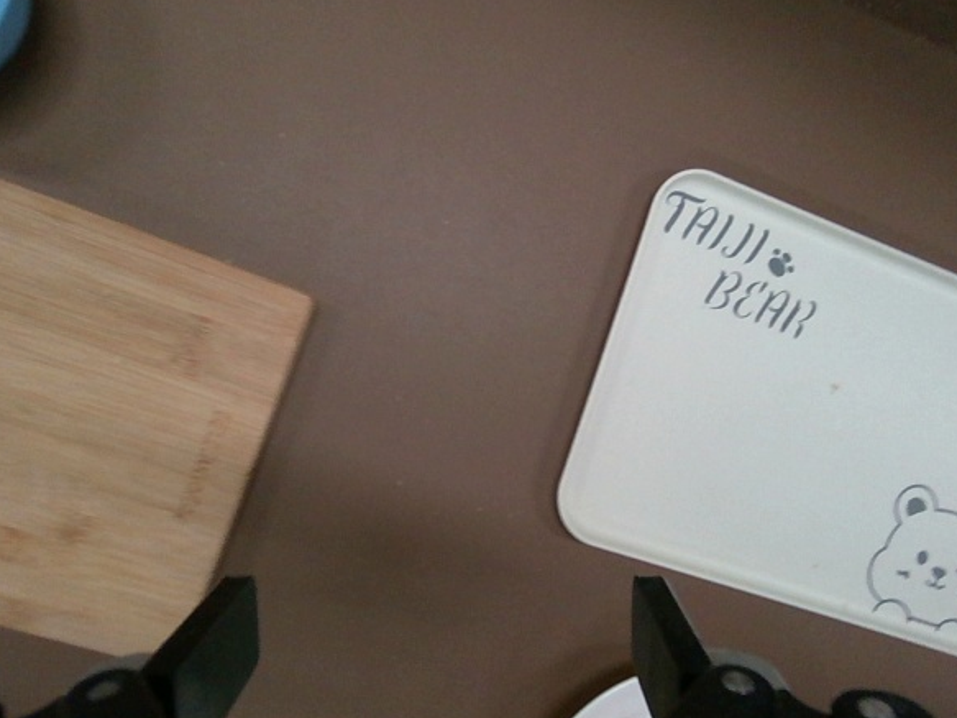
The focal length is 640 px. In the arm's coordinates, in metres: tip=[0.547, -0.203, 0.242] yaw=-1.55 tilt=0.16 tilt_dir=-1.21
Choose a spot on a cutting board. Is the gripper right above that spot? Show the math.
Cutting board: at (125, 359)
Where the gripper would land: (411, 433)
Gap right in the picture ≈ -0.167 m
Gap up in the picture ≈ 0.052 m
Picture right, in the arm's axes = (cos(yaw), sin(yaw)) = (cos(-1.55), sin(-1.55)) = (0.021, -1.000)
Picture up, in the arm's axes = (-sin(yaw), cos(yaw)) = (1.000, 0.021)
Move = gap right * picture right + gap up * picture up = -0.167 * (0.021, -1.000) + 0.052 * (1.000, 0.021) = (0.048, 0.168) m
New position = tip + move = (0.547, -0.203) + (0.048, 0.168) = (0.595, -0.035) m
Distance to move = sqrt(0.048^2 + 0.168^2) = 0.175 m
Lined up (within 0.02 m)? 0.175 >= 0.02, so no
